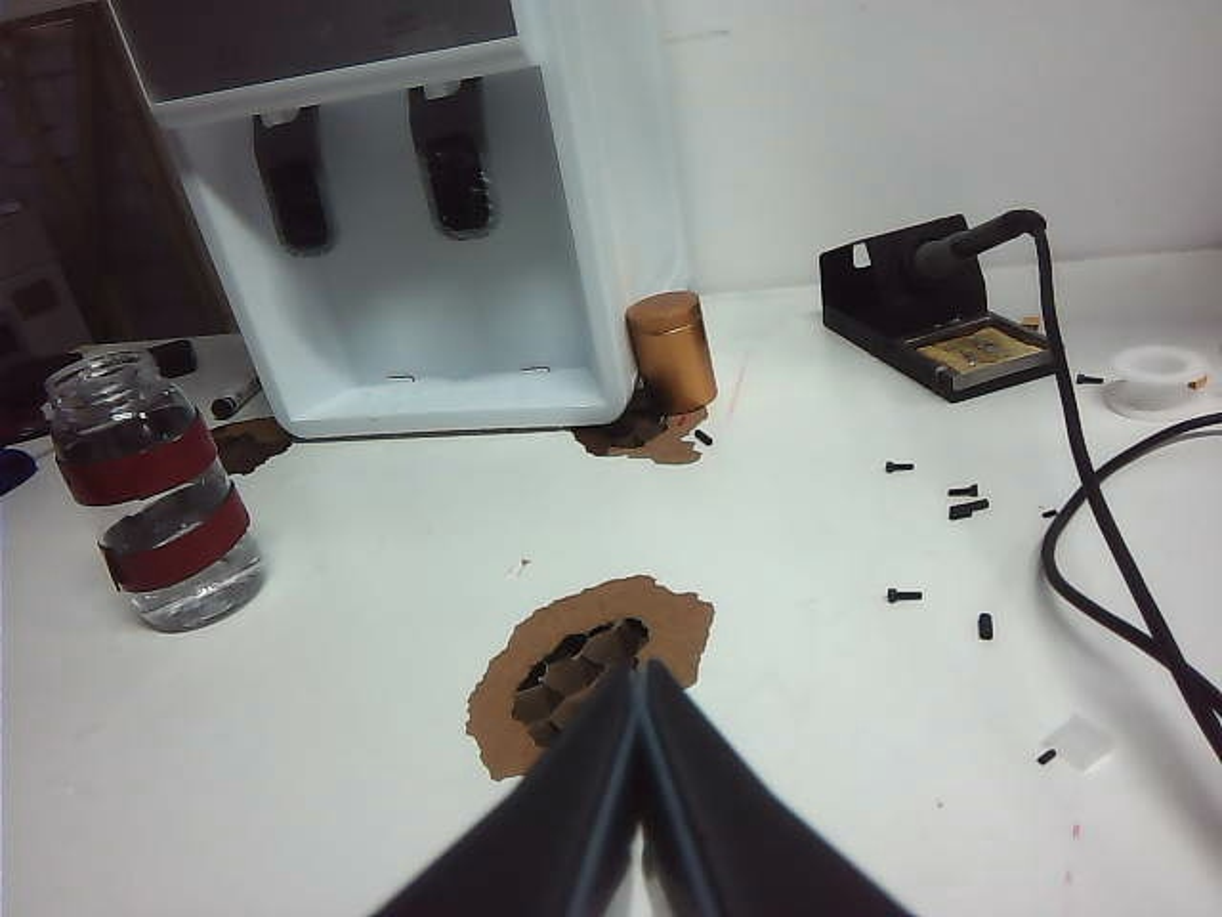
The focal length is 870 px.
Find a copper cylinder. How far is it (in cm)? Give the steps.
Pixel: (663, 323)
Edge pixels: (660, 295), (683, 412)
Apparent size = sqrt((683 - 660)^2 + (412 - 295)^2) = 119 px
Real size: about 7.5 cm
Depth = focal length * real size / apparent size = 870 * 7.5 / 119 = 54.8 cm
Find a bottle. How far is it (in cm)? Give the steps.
Pixel: (138, 459)
Edge pixels: (89, 358), (215, 619)
Apparent size = sqrt((215 - 89)^2 + (619 - 358)^2) = 290 px
Real size: about 13.6 cm
Depth = focal length * real size / apparent size = 870 * 13.6 / 290 = 40.8 cm
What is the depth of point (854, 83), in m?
0.655
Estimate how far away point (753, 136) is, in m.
0.688
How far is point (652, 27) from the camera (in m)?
0.630
